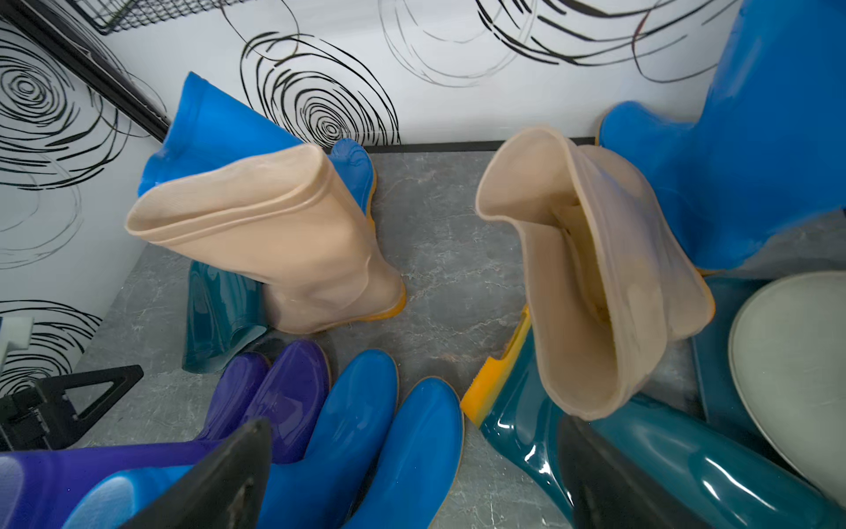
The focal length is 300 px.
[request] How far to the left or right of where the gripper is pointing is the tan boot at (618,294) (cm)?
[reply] 9.8 centimeters right
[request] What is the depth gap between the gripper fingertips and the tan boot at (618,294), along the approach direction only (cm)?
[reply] 6.0 centimeters
